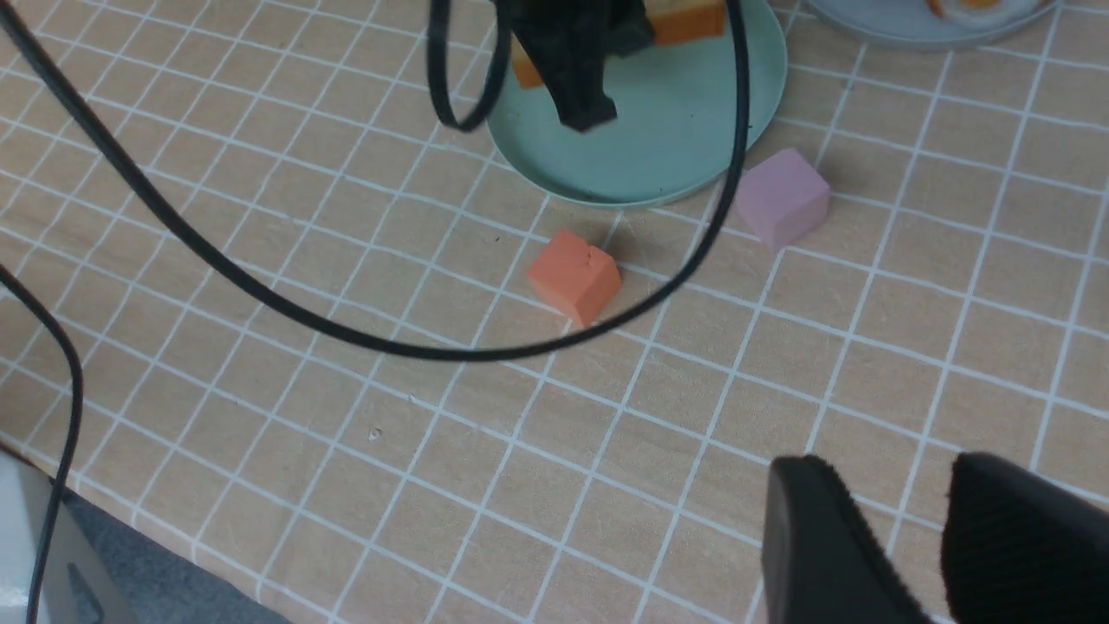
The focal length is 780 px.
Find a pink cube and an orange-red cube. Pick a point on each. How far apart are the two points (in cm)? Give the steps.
Pink cube: at (783, 193), depth ≈ 41.6 cm
Orange-red cube: at (572, 271), depth ≈ 42.8 cm
Offset in the image plane ≈ 11.9 cm
Depth offset = 42.8 − 41.6 = 1.2 cm
Straight-line distance = √(offset in the image plane² + depth offset²) = √(11.9² + 1.2²) = 12.0 cm
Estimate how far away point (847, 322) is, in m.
0.417
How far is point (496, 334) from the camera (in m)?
0.464
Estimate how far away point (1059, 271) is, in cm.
40.3
